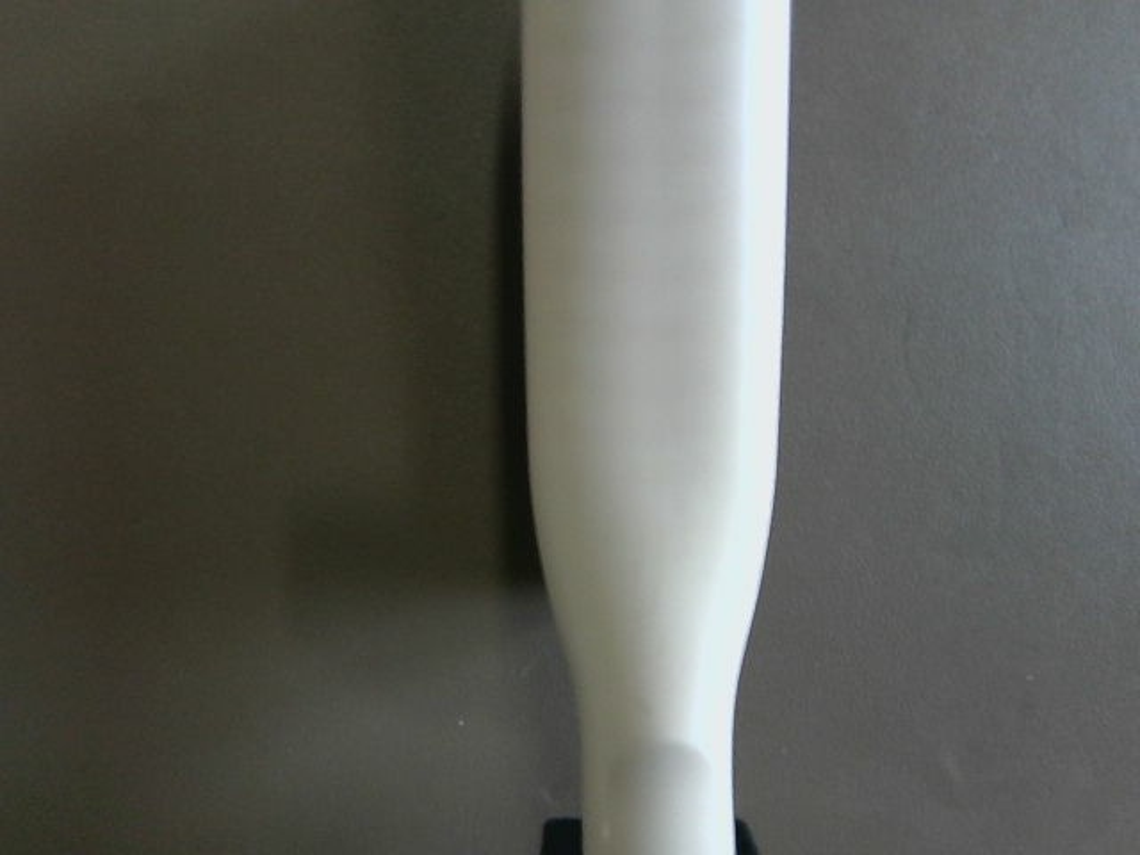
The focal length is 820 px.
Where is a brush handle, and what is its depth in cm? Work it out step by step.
Pixel: (654, 98)
Edges: (529, 427), (775, 427)
Apparent span = 775 - 529 = 246 px
Actual span ≈ 3.9 cm
Depth = focal length * actual span / apparent span = 820 * 3.9 / 246 = 13.0 cm
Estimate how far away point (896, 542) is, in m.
0.182
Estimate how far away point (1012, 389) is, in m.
0.179
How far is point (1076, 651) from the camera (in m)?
0.183
